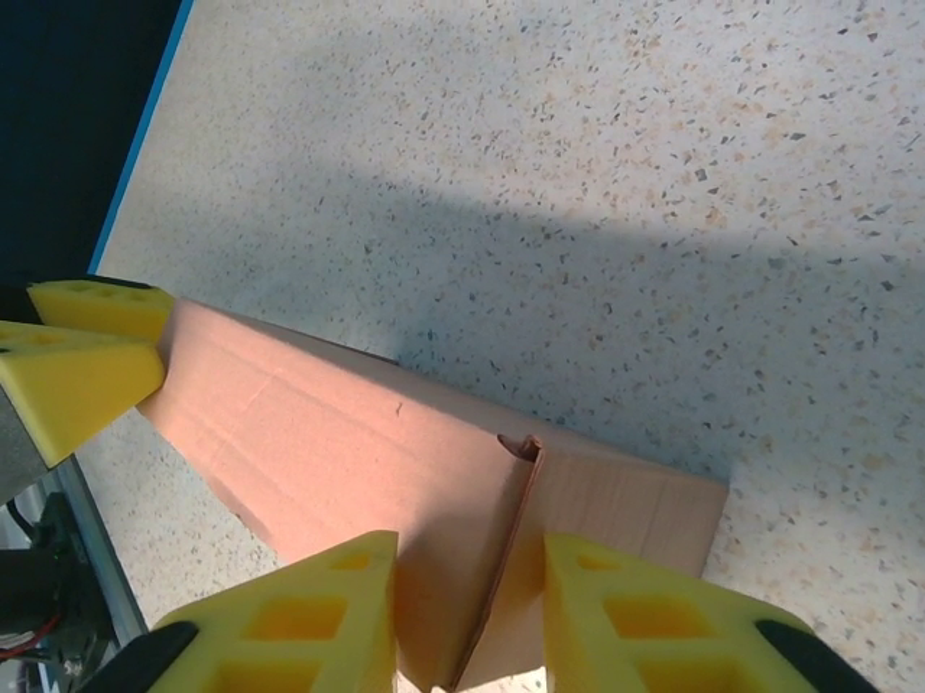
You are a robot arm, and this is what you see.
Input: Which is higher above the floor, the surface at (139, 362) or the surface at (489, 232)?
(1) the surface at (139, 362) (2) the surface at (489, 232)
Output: 1
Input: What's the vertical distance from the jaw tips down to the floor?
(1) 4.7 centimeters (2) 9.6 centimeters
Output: 2
